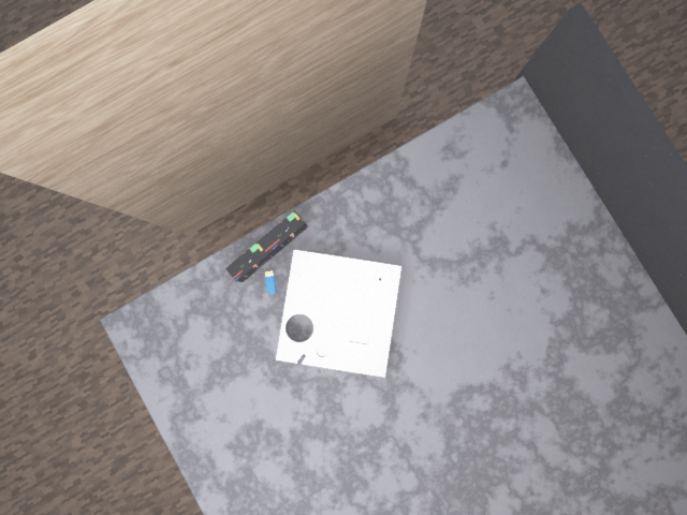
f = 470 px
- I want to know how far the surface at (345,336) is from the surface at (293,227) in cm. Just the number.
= 20.4
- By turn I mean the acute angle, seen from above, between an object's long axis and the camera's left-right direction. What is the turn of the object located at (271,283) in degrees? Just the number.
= 81
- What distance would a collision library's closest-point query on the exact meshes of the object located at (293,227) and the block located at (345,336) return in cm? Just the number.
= 1.9
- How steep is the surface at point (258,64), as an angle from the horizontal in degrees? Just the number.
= 90
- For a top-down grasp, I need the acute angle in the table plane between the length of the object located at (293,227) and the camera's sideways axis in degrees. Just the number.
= 40
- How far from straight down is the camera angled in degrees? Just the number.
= 4
